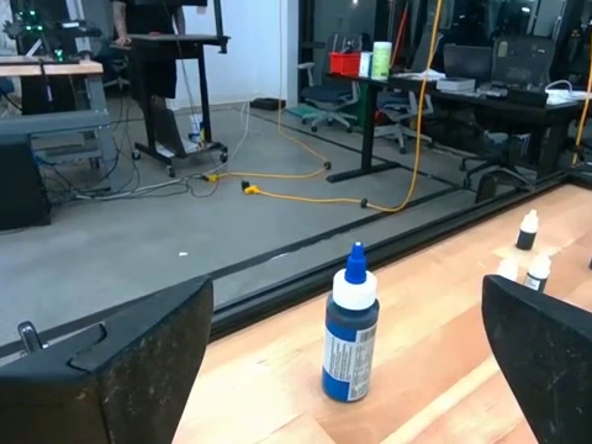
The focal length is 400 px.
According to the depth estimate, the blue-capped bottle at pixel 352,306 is 0.244 m from the camera.
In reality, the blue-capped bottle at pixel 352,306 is 0.031 m wide.
